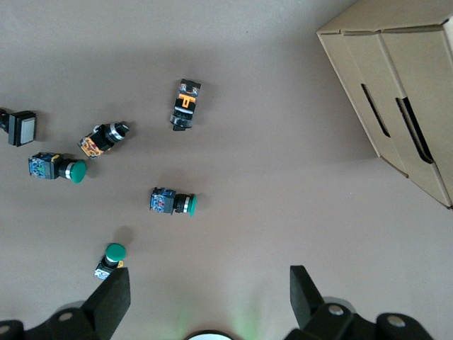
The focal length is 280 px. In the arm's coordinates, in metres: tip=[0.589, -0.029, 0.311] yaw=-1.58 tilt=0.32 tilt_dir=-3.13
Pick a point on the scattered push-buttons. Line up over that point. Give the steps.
Scattered push-buttons: pixel (174, 202)
Going straight down, the gripper lands at: (217, 125)
Offset right in the picture ≈ -0.079 m
Offset up in the picture ≈ -0.133 m
Picture right, in the arm's axes = (cos(yaw), sin(yaw)) = (cos(-1.58), sin(-1.58)) = (-0.009, -1.000)
Picture up, in the arm's axes = (-sin(yaw), cos(yaw)) = (1.000, -0.009)
Move = offset right · picture right + offset up · picture up = -0.079 · (-0.009, -1.000) + (-0.133) · (1.000, -0.009) = (-0.132, 0.080) m
New position = tip + move = (0.589, -0.029) + (-0.132, 0.080) = (0.457, 0.051) m
Length of the move = √((-0.132)² + 0.080²) = 0.154 m
Lined up to begin with (within 0.02 m)? 0.154 ≥ 0.02, so no
